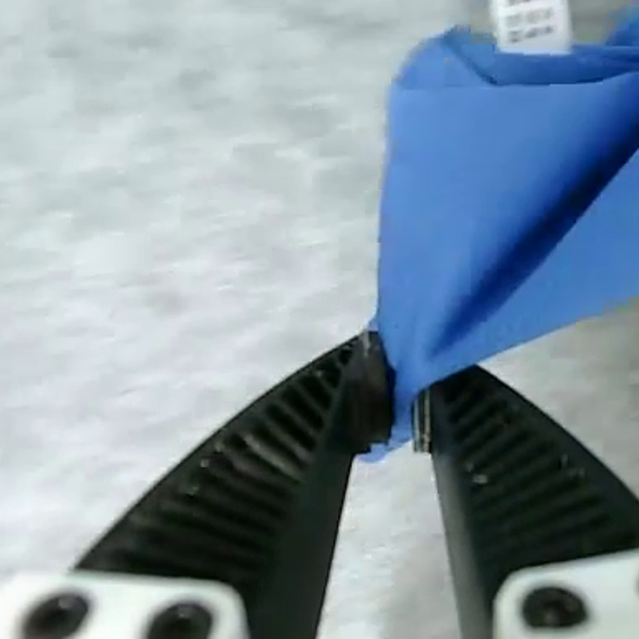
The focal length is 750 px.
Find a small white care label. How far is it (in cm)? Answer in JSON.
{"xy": [527, 5], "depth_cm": 21.4}
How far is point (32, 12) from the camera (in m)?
0.219
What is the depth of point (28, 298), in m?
0.248
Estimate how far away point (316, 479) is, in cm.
9.9
